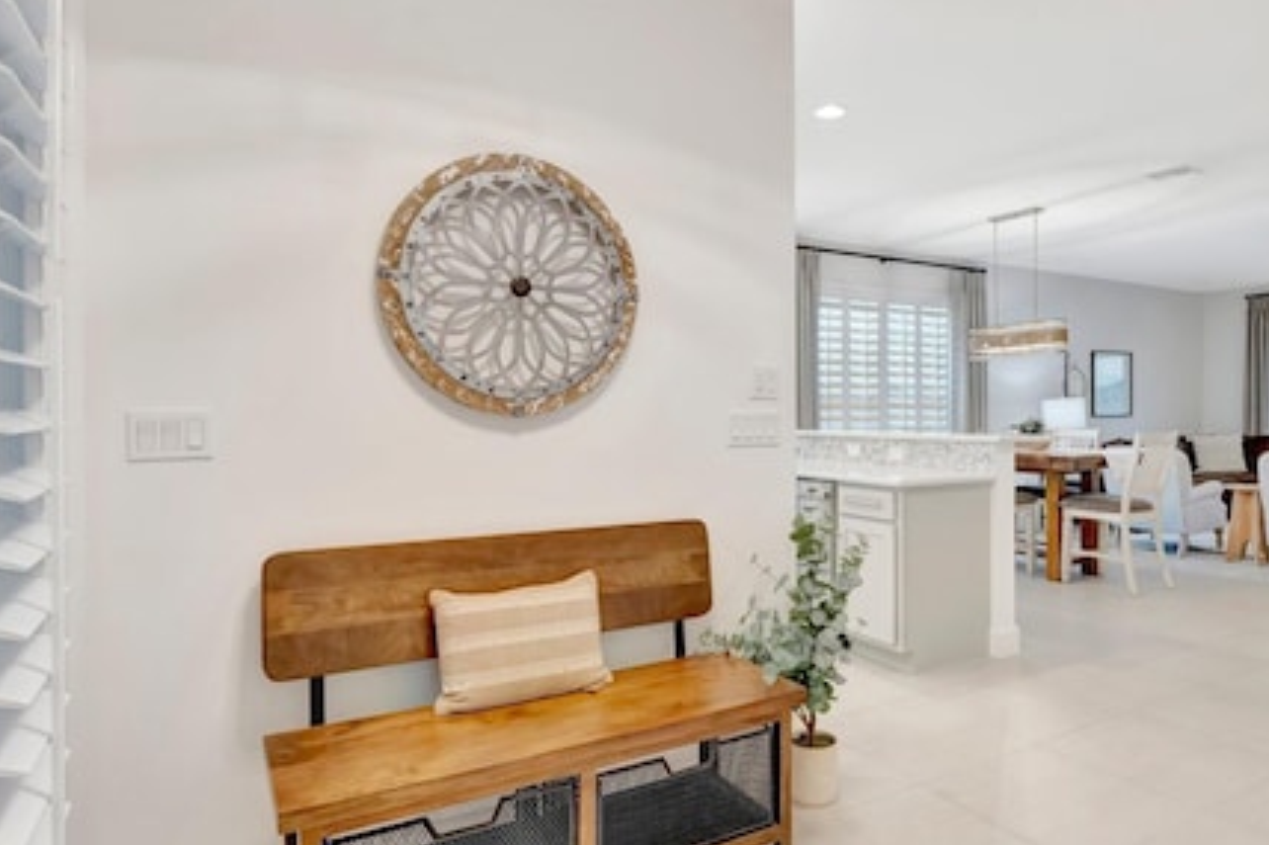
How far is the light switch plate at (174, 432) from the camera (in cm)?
193.4
